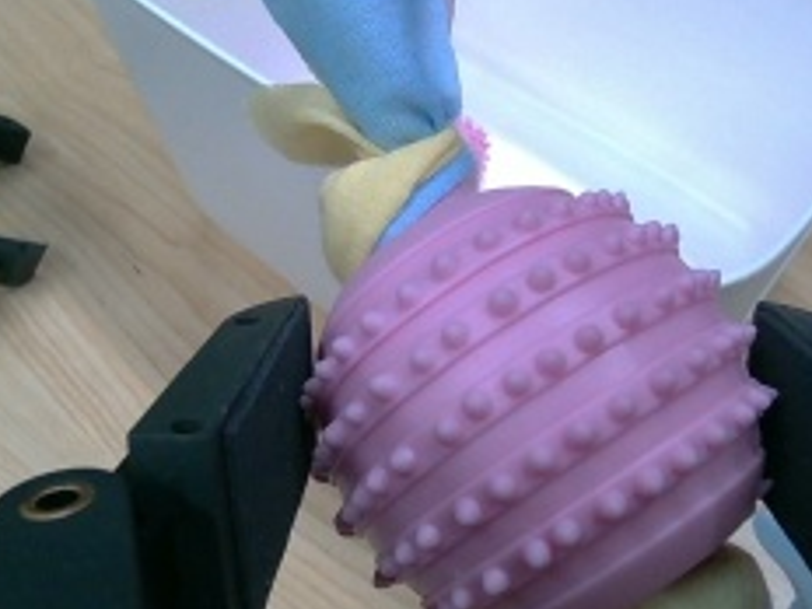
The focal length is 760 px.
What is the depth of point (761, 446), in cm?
9.3
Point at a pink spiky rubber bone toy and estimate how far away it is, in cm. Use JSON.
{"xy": [533, 393], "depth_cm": 7.8}
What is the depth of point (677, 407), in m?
0.081
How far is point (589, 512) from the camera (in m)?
0.078
